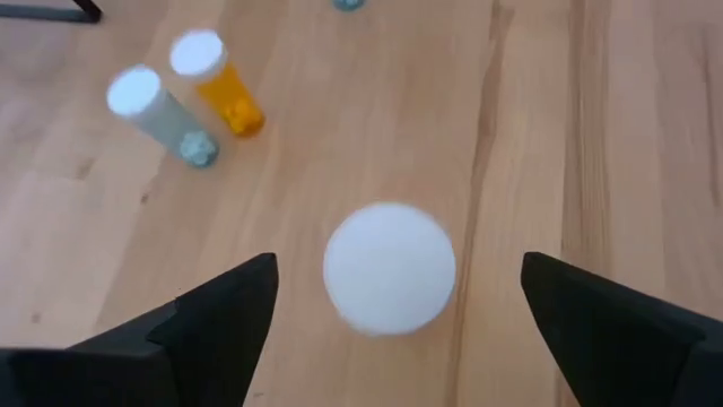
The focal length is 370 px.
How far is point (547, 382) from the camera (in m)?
0.163
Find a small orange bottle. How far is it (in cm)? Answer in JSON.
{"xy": [199, 54], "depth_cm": 17.0}
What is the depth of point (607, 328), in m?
0.072
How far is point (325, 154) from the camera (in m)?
0.214
